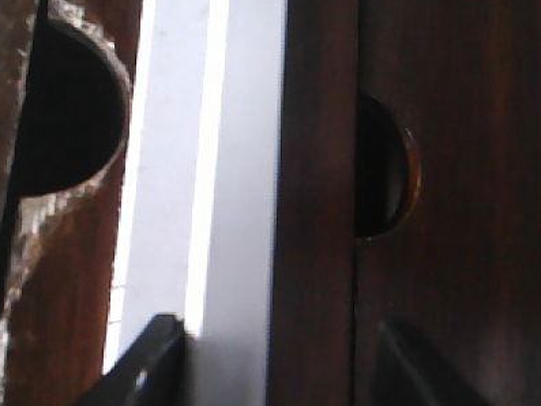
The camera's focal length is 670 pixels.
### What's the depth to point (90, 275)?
roughly 146 mm

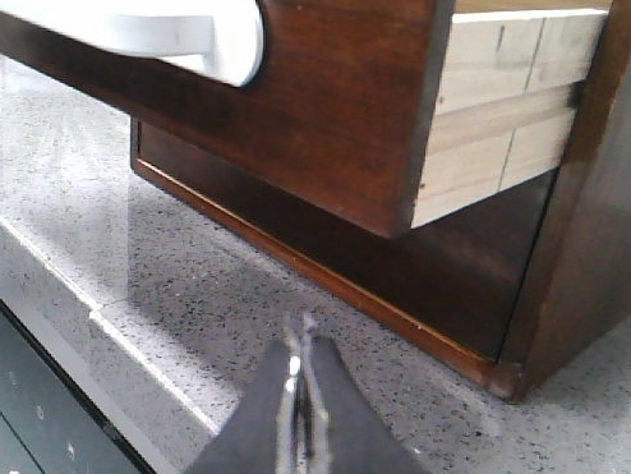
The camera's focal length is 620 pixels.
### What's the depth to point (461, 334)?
roughly 306 mm

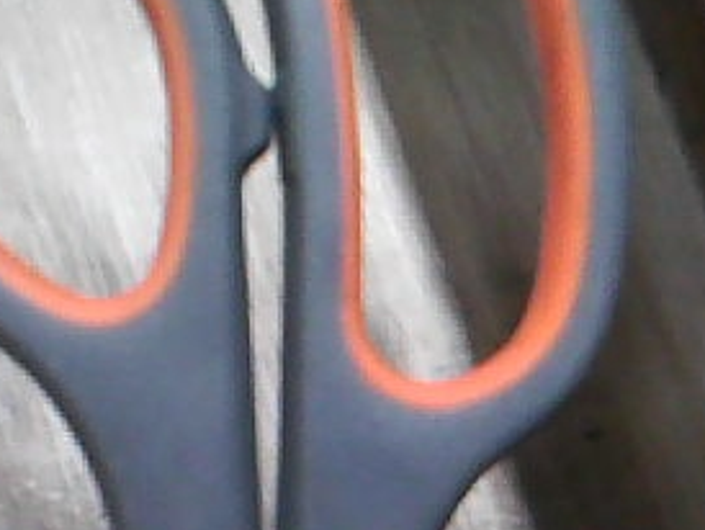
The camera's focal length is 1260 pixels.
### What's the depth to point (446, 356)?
roughly 202 mm

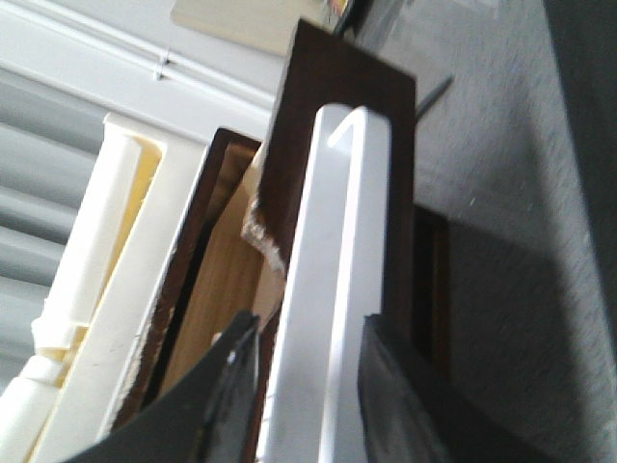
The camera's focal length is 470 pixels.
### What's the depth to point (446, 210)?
roughly 424 mm

